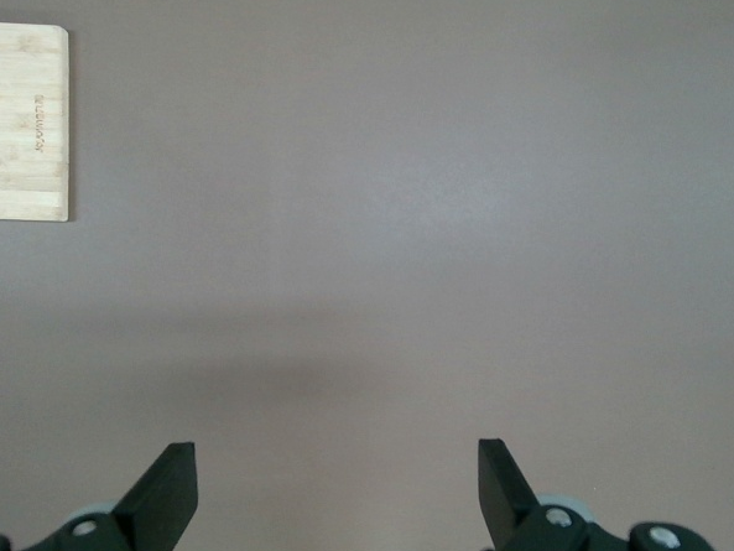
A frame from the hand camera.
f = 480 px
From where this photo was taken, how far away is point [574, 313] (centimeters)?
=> 62.5 centimetres or so.
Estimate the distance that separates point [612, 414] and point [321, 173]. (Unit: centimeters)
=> ~49.8 centimetres
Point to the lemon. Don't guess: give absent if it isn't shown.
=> absent
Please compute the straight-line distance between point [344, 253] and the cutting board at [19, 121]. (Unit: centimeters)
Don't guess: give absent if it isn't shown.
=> Roughly 43.6 centimetres.
